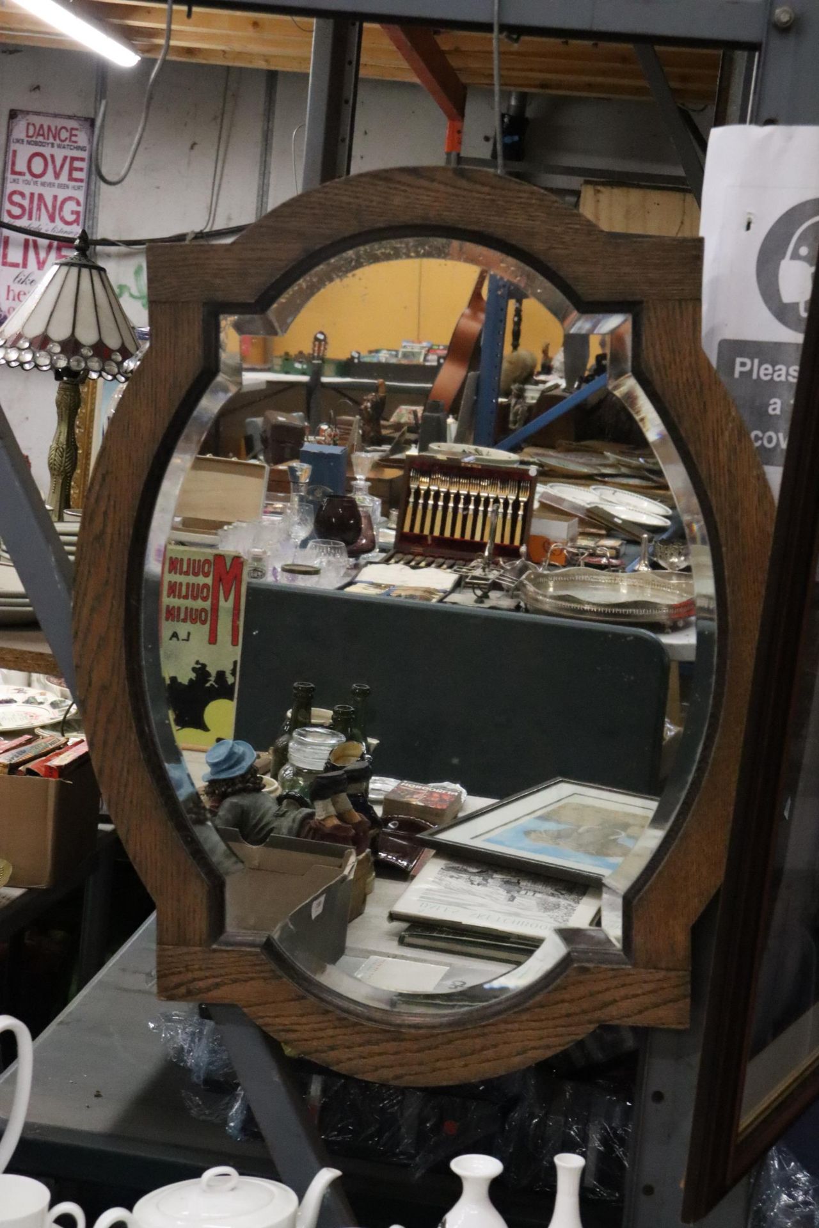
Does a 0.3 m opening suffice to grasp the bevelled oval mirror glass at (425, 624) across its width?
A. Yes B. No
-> B
